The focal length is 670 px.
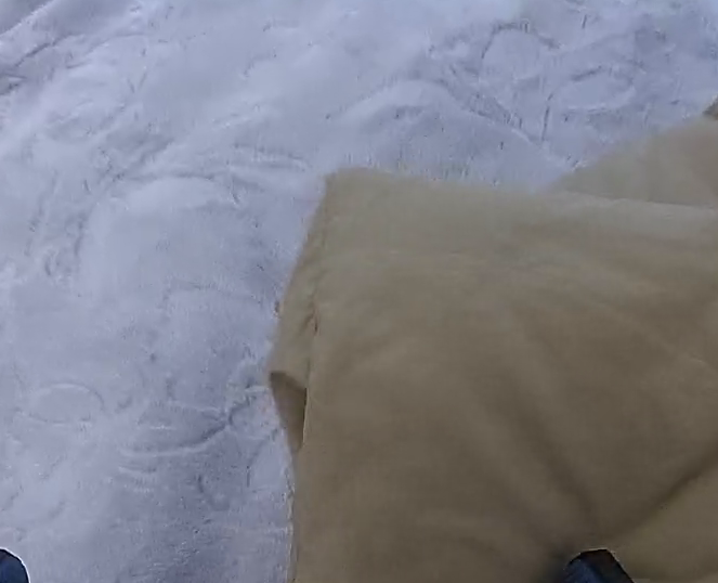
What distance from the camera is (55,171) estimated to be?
8.26 inches

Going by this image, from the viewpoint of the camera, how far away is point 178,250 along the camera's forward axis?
0.18m

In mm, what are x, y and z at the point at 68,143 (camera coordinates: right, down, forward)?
(-101, -55, 217)

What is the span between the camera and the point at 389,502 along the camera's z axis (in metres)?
0.10

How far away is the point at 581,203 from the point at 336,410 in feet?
0.19

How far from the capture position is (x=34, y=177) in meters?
0.21

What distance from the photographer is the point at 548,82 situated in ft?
0.69

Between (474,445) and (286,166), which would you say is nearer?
(474,445)

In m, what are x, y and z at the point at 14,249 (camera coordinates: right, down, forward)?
(-0.108, -0.015, 0.192)

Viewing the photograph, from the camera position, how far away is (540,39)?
0.736 ft

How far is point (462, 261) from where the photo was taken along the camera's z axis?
0.11 meters

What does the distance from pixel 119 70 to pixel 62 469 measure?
0.521 ft

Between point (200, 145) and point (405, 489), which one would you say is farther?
point (200, 145)

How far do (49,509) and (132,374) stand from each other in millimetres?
41

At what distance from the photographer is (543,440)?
0.321 ft

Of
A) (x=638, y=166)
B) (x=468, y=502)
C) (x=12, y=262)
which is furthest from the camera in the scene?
(x=12, y=262)

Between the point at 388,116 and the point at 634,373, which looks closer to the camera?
the point at 634,373

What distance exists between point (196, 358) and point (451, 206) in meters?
0.08

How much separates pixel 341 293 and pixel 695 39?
201 mm

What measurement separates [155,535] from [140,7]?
0.23 m

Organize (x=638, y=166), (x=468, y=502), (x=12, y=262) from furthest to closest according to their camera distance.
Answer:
1. (x=12, y=262)
2. (x=638, y=166)
3. (x=468, y=502)

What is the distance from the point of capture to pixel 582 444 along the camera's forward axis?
0.321 ft

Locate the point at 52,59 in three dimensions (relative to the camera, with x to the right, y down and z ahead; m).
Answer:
(-0.125, -0.100, 0.247)
